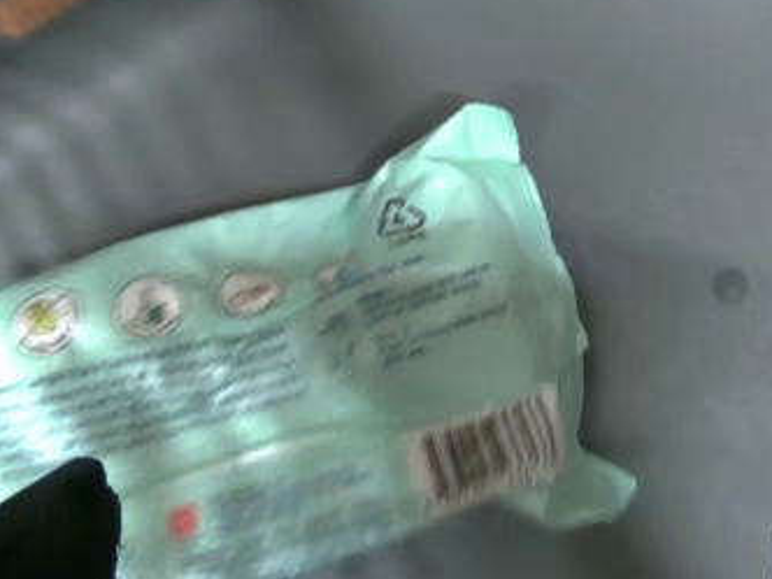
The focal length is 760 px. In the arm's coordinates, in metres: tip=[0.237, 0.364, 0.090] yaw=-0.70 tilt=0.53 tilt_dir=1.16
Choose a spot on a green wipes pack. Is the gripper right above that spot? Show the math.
Green wipes pack: pixel (301, 359)
Going straight down, the gripper lands at: (448, 427)
Error right in the picture ≈ -0.028 m
Error up in the picture ≈ 0.013 m
Picture right, in the arm's axes = (cos(yaw), sin(yaw)) = (cos(-0.70), sin(-0.70)) = (0.765, -0.644)
Picture up, in the arm's axes = (-sin(yaw), cos(yaw)) = (0.644, 0.765)
Move = error right × picture right + error up × picture up = -0.028 × (0.765, -0.644) + 0.013 × (0.644, 0.765) = (-0.013, 0.028) m
Target = tip + move = (0.237, 0.364) + (-0.013, 0.028) = (0.224, 0.392) m
Distance to move = √((-0.013)² + 0.028²) = 0.031 m
Lined up (within 0.02 m)? 0.031 ≥ 0.02, so no
